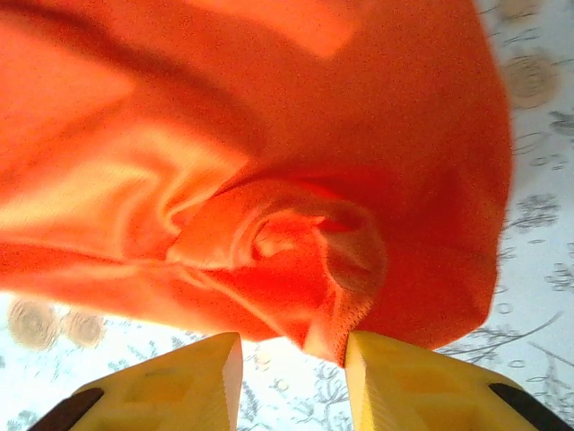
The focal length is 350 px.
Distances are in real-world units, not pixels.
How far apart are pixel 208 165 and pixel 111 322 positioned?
0.126 m

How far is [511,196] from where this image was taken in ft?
0.581

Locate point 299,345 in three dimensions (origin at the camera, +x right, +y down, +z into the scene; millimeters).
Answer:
(5, 67, 179)

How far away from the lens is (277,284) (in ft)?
0.609

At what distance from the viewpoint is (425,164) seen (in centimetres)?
17.9

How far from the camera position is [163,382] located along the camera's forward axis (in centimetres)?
7.2

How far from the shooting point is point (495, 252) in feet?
0.581

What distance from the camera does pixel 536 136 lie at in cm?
17.3

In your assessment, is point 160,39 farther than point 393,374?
Yes

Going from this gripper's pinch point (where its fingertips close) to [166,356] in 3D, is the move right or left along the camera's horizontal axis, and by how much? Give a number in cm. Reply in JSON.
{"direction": "left", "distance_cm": 2.8}

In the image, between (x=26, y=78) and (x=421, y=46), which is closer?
(x=421, y=46)

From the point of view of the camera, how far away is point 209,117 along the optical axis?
0.185m

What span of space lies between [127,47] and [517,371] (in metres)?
0.272

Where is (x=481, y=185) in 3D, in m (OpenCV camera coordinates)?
(0.097, -0.015, 0.176)

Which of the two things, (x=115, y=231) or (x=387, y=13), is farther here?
(x=115, y=231)

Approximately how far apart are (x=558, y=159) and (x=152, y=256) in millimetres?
222

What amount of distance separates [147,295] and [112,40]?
14.5 cm

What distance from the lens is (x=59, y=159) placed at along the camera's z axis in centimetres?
19.8

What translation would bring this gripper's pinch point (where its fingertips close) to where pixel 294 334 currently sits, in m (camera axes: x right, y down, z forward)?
(0.001, 0.026, 0.087)

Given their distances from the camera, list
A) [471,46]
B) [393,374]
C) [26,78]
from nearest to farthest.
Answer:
[393,374] < [471,46] < [26,78]

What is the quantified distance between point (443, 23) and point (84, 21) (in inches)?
7.49

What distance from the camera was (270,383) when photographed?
207 millimetres

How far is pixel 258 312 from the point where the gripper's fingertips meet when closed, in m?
0.096

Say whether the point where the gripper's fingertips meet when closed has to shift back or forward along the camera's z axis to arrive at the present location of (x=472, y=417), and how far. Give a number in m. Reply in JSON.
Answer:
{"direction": "back", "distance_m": 0.034}

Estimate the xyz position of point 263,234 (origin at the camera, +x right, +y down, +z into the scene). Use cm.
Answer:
(-1.3, 1.0, 17.9)

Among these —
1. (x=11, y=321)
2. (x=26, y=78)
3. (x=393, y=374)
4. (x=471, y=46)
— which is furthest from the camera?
(x=11, y=321)

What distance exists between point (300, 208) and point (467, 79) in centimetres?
10.6
